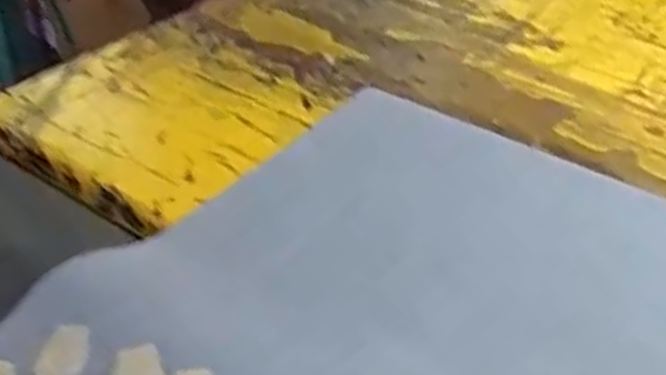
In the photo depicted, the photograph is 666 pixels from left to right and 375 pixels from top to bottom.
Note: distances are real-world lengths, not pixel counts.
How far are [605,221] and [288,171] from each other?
31.5cm

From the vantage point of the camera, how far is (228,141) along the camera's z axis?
0.928m

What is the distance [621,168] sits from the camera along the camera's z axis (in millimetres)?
883

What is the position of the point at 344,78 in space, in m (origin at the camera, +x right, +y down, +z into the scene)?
(0.016, -0.141, 1.040)

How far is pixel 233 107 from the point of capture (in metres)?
0.994

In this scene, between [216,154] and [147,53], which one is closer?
[216,154]

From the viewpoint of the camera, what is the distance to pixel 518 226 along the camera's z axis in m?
0.736

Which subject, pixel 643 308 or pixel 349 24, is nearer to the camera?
pixel 643 308

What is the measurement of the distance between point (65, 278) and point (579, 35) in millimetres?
765

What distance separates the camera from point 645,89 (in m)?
0.991

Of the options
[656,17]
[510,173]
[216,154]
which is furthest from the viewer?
[656,17]

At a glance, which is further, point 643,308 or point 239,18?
point 239,18

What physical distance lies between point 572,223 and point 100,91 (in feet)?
2.039

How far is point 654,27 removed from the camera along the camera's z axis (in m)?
1.112

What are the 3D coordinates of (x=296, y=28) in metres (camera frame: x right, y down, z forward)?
(-0.051, -0.224, 1.142)

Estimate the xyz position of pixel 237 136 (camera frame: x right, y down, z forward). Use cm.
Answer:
(-11.0, -5.9, 94.0)

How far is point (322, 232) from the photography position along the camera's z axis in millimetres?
740

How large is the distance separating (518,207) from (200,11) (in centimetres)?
64.2

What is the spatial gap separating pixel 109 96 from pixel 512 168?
52.0 cm

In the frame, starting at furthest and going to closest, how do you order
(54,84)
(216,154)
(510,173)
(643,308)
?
1. (54,84)
2. (216,154)
3. (510,173)
4. (643,308)

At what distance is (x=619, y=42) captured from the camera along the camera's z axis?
1082 mm

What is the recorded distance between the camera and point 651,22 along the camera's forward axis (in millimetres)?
1118

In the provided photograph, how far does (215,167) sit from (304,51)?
0.270 metres
